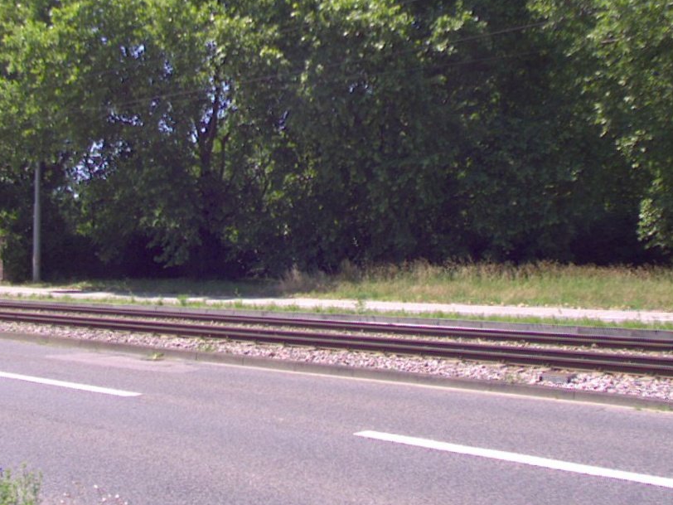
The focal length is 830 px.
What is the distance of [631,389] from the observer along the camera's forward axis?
9984 millimetres

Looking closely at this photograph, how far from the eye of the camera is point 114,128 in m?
33.8

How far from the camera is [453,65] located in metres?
36.0

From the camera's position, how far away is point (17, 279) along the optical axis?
38039 millimetres

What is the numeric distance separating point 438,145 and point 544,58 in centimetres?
953

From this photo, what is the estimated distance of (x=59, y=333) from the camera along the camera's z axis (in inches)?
638

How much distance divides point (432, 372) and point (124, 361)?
4.76 meters

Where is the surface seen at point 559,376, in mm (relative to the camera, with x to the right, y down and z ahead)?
(2730, 1484, 10692)

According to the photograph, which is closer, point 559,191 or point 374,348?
point 374,348

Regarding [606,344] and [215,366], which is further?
[606,344]

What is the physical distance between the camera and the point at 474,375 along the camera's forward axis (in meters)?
11.3

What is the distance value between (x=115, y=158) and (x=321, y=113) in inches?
596

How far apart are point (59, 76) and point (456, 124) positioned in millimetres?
15080

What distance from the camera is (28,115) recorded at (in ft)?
108

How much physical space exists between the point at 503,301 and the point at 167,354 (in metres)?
12.0

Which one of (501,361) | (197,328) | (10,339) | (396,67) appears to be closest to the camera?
(501,361)

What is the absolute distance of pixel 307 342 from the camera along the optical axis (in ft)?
45.7

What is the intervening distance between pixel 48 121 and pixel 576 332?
24.1 metres

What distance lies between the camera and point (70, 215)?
4159 centimetres

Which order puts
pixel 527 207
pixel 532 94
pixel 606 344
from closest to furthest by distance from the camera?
pixel 606 344, pixel 527 207, pixel 532 94

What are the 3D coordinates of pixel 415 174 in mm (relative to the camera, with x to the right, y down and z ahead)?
(2777, -2732, 30392)

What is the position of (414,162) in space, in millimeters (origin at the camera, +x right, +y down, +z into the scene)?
(2751, -3175, 30315)

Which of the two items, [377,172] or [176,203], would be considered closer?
[377,172]
